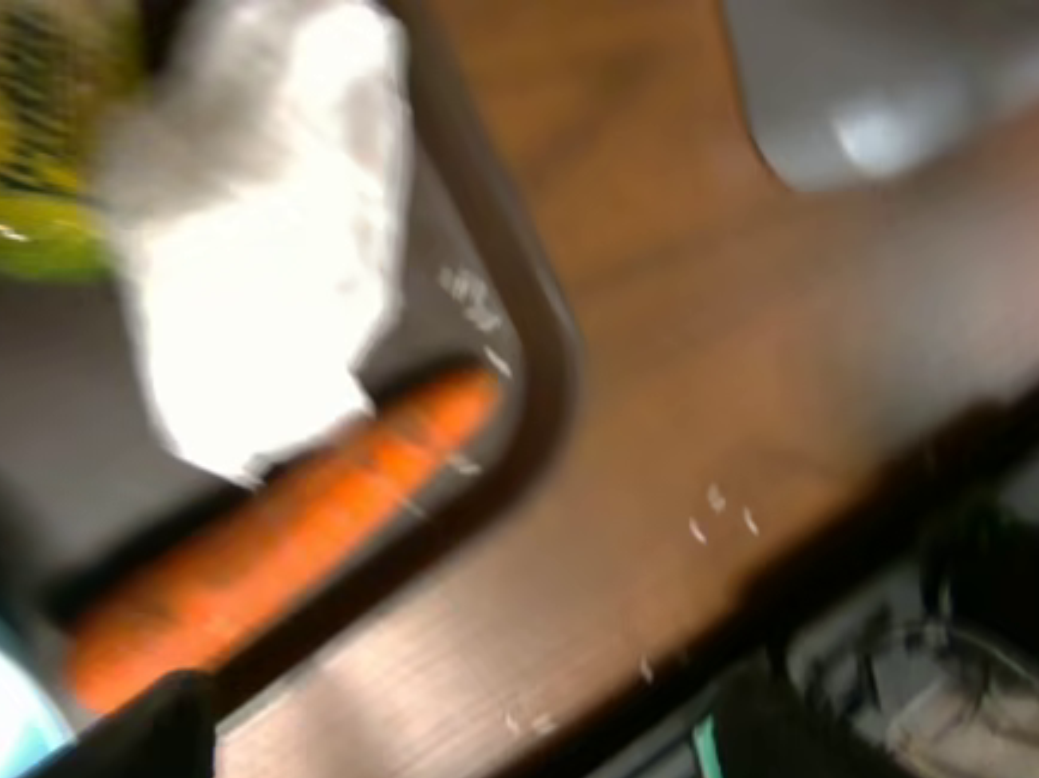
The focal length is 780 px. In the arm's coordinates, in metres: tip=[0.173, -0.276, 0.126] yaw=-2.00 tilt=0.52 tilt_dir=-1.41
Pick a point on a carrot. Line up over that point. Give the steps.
Carrot: pixel (202, 599)
Spot straight below the gripper: (252, 476)
Error right in the image ≈ -0.016 m
Error up in the image ≈ -0.030 m
Image right, in the arm's axes = (cos(yaw), sin(yaw)) = (cos(-2.00), sin(-2.00)) = (-0.416, -0.909)
Image up, in the arm's axes = (-sin(yaw), cos(yaw)) = (0.909, -0.416)
Move = error right · image right + error up · image up = -0.016 · (-0.416, -0.909) + (-0.030) · (0.909, -0.416) = (-0.021, 0.027) m
Goal = tip + move = (0.173, -0.276) + (-0.021, 0.027) = (0.152, -0.249) m
Distance to move = √((-0.021)² + 0.027²) = 0.034 m
Lined up to begin with (within 0.02 m)? 0.034 ≥ 0.02, so no
